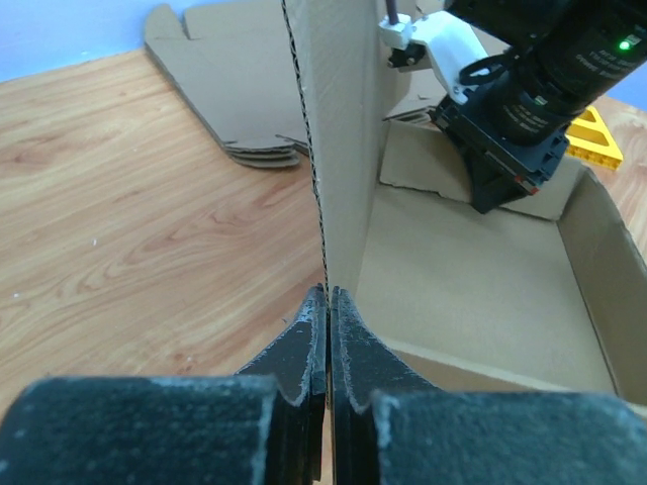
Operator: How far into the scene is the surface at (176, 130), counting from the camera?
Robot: approx. 462 mm
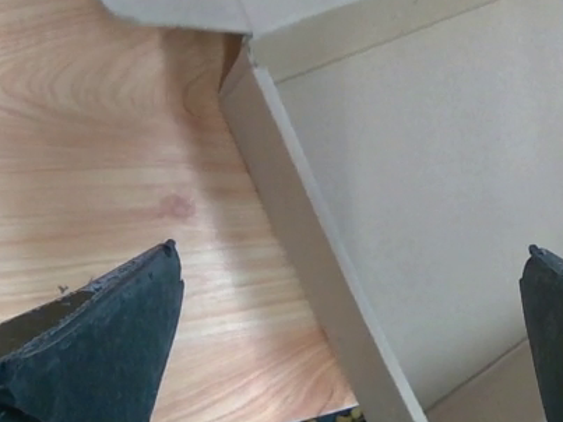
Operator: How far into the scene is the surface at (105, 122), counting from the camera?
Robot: approx. 261 mm
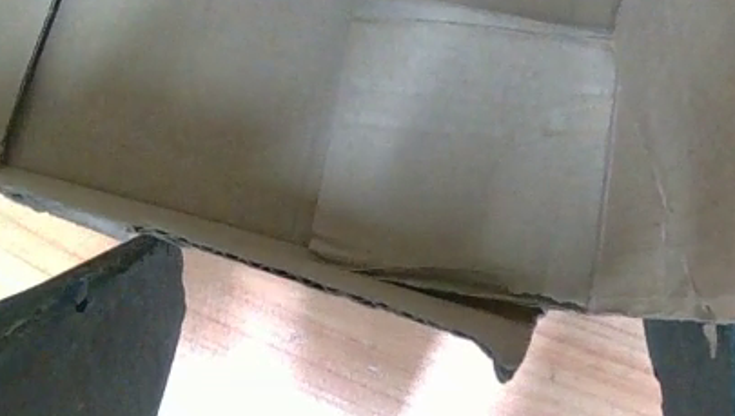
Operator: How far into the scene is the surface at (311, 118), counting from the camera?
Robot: approx. 170 mm
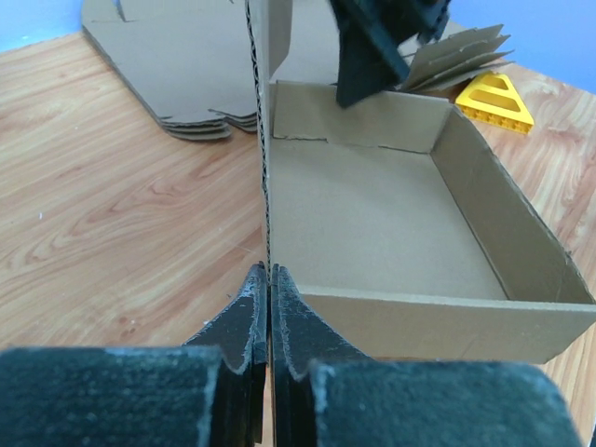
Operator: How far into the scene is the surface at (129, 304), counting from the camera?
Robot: approx. 281 mm
